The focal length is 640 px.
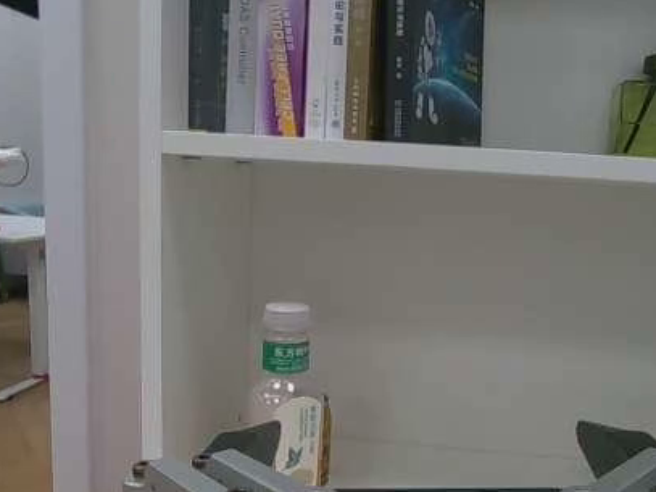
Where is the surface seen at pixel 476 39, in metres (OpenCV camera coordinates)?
(0.150, -0.208, 0.643)

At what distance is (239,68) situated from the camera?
0.565 m

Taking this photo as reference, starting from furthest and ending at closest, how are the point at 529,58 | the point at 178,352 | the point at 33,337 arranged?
the point at 33,337
the point at 529,58
the point at 178,352

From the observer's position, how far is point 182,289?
0.560 meters

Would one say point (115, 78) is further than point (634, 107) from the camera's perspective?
Yes

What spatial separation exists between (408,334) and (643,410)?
0.915 ft

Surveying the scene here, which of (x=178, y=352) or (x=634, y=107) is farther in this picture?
(x=634, y=107)

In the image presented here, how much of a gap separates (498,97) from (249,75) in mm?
270

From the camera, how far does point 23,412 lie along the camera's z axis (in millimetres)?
2750

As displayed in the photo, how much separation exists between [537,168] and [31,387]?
314.9 cm

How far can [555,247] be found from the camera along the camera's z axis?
676 millimetres

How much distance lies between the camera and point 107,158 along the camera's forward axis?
2.535ft

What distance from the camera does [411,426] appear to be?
72.6 centimetres

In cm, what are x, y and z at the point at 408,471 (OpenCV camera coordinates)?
(8.6, 24.1, 65.9)

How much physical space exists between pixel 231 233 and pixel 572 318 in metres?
0.381

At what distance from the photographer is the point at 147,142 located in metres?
0.508

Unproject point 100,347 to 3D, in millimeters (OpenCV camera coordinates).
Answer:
(-274, 125, 799)

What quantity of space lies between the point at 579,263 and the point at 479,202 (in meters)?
0.129

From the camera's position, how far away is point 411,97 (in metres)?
0.518

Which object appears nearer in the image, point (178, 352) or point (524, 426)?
point (178, 352)

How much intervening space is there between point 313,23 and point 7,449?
236.5 centimetres

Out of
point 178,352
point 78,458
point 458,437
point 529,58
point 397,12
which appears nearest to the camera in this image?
point 397,12

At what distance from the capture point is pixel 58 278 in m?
0.787
